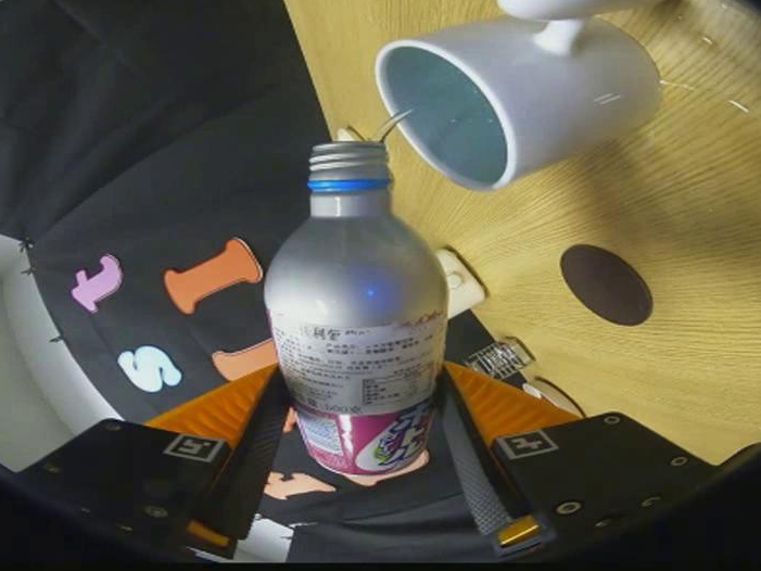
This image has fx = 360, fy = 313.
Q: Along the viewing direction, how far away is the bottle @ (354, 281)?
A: 9.8 cm
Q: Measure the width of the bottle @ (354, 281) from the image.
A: 5.8 cm
